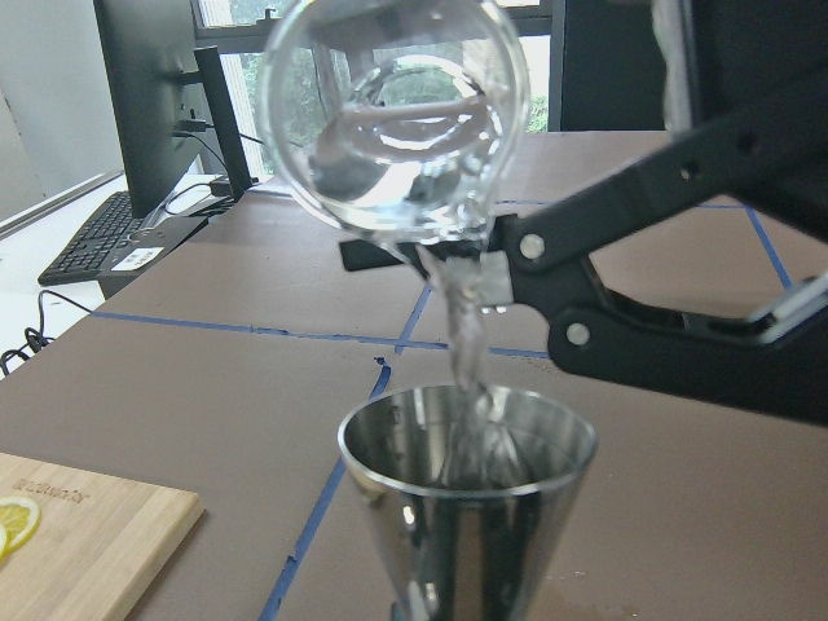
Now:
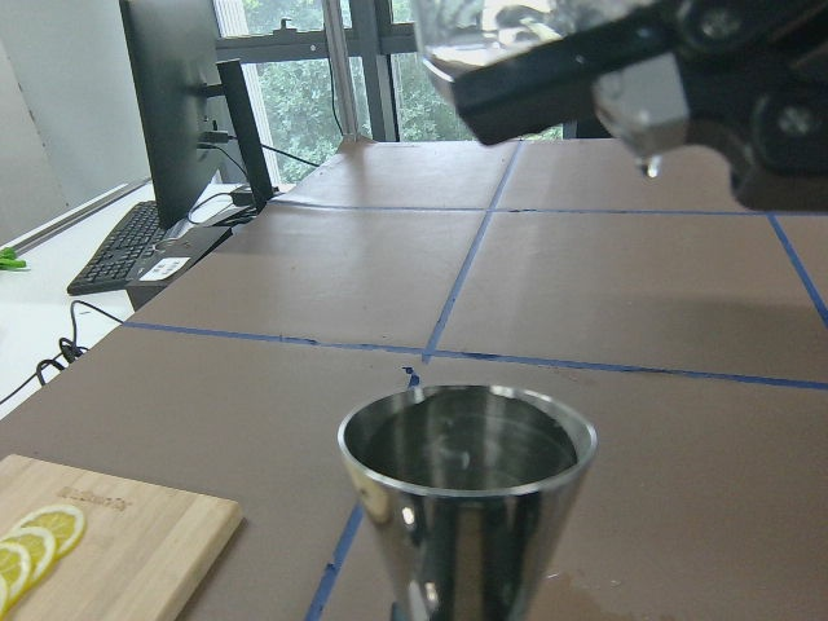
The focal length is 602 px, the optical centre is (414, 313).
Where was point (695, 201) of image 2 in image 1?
hidden
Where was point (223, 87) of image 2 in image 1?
[200, 74]
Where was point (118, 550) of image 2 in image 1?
[72, 543]
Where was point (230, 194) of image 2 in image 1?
[209, 185]
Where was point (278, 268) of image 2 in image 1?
[252, 258]
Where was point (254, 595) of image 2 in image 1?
[212, 589]
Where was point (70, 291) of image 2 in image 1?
[41, 281]
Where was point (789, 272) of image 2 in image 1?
[765, 265]
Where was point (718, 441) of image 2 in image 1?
[689, 433]
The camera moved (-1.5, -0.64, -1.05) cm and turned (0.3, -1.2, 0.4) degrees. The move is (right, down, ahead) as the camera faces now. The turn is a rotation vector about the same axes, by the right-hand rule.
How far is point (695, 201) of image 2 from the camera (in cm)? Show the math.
Match in image 1: hidden, so can't triangulate
Depth by eye ≈ 91.9 cm
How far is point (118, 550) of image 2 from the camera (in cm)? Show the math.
Match in image 1: (72, 543)
Lens distortion: small
Corrected for the turn = (72, 543) rotated by (-0.3, 1.2, -0.4) degrees = (89, 546)
Shift in x = 89 − 118 = -29 px
Pixels from centre = 89 − 414 = -325 px
Depth = (focal length × move right − pixels from centre × move ahead) ÷ shift = (602 × (-1.5) − (-325) × (-1.05)) ÷ (-29) = (-903 − 341.25) ÷ (-29) = -1244.25 ÷ (-29) = 42.9 cm
